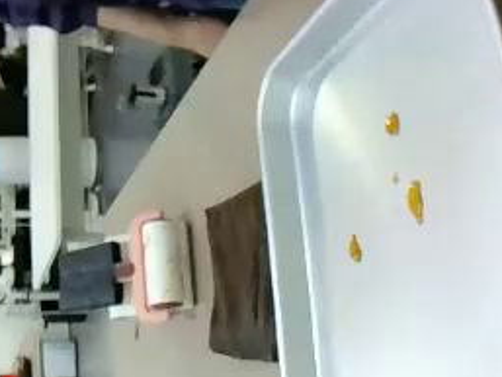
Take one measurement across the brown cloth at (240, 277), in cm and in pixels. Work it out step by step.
Actual size ≈ 16.5 cm
Edges: (238, 194), (243, 358)
Size in the image = √((243 - 238)² + (358 - 194)²) = 164 px
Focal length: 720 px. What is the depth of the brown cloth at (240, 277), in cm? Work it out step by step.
Distance from the camera = focal length · actual size / size in the image = 720 · 16.5 / 164 = 72.4 cm
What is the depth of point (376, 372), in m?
0.492
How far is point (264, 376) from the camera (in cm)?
68.3
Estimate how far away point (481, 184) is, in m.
0.382
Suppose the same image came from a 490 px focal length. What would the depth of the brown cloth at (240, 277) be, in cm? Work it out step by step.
Distance from the camera = focal length · actual size / size in the image = 490 · 16.5 / 164 = 49.3 cm
